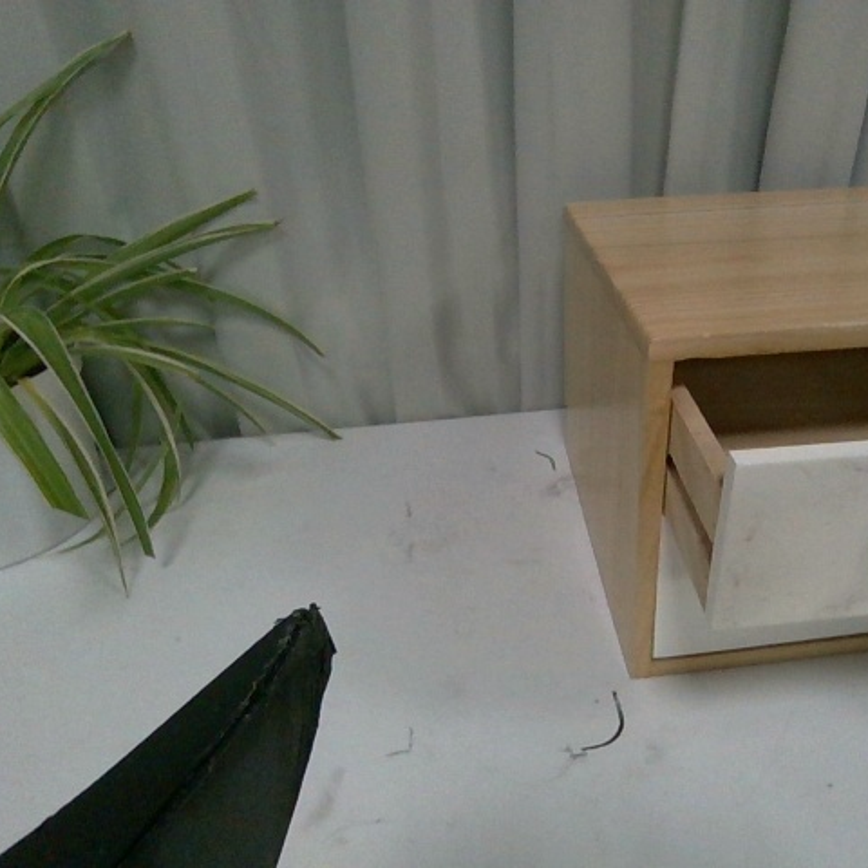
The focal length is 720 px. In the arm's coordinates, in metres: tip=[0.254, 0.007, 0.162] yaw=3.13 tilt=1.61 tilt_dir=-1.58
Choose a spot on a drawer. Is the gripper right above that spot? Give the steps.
Drawer: pixel (823, 525)
Spot straight below the gripper: below the picture
Offset right in the picture ≈ 0.095 m
Offset up in the picture ≈ 0.131 m
Picture right, in the arm's axes = (cos(yaw), sin(yaw)) = (cos(3.13), sin(3.13)) = (-1.000, 0.012)
Picture up, in the arm's axes = (-sin(yaw), cos(yaw)) = (-0.012, -1.000)
Move = offset right × picture right + offset up × picture up = 0.095 × (-1.000, 0.012) + 0.131 × (-0.012, -1.000) = (-0.097, -0.130) m
Goal = tip + move = (0.254, 0.007) + (-0.097, -0.130) = (0.157, -0.123) m
Length of the move = √((-0.097)² + (-0.130)²) = 0.162 m
Lined up (within 0.02 m)? 0.162 ≥ 0.02, so no
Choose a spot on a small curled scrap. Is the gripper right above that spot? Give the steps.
Small curled scrap: pixel (621, 726)
Spot straight below the gripper: below the picture
Offset right in the picture ≈ 0.043 m
Offset up in the picture ≈ 0.185 m
Picture right, in the arm's axes = (cos(yaw), sin(yaw)) = (cos(3.13), sin(3.13)) = (-1.000, 0.012)
Picture up, in the arm's axes = (-sin(yaw), cos(yaw)) = (-0.012, -1.000)
Move = offset right × picture right + offset up × picture up = 0.043 × (-1.000, 0.012) + 0.185 × (-0.012, -1.000) = (-0.045, -0.184) m
Goal = tip + move = (0.254, 0.007) + (-0.045, -0.184) = (0.209, -0.177) m
Length of the move = √((-0.045)² + (-0.184)²) = 0.189 m
Lined up (within 0.02 m)? 0.189 ≥ 0.02, so no
